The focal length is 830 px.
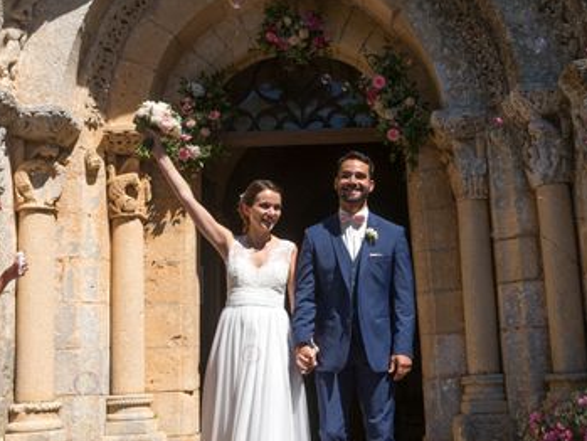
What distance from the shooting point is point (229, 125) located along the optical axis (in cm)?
623

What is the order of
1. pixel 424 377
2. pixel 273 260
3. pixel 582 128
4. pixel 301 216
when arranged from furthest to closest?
pixel 301 216 → pixel 424 377 → pixel 582 128 → pixel 273 260

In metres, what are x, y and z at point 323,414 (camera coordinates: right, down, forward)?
(0.15, 0.92, 3.95)

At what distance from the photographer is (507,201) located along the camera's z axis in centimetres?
534

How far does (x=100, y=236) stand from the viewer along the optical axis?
561cm

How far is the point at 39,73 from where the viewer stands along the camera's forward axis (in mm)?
5363

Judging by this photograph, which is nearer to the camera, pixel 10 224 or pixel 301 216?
pixel 10 224

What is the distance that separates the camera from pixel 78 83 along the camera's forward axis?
5.55 meters

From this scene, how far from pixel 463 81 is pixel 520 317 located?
1641mm

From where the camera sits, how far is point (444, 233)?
19.1 feet

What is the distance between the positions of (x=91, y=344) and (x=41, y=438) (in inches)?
27.3

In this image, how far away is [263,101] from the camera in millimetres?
6353

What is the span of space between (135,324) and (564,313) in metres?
2.77

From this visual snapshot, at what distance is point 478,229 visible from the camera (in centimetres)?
548

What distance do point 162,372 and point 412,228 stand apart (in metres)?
2.01

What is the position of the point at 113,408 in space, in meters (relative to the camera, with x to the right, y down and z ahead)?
(-1.14, 1.20, 5.43)

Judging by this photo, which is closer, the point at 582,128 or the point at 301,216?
the point at 582,128

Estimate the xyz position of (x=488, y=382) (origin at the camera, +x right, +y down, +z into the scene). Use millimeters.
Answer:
(1270, 1056, 5308)

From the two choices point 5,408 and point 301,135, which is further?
point 301,135

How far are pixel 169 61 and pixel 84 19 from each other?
2.40 ft

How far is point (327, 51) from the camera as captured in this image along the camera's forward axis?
241 inches

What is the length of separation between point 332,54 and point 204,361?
255cm

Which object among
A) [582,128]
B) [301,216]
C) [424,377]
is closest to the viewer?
[582,128]
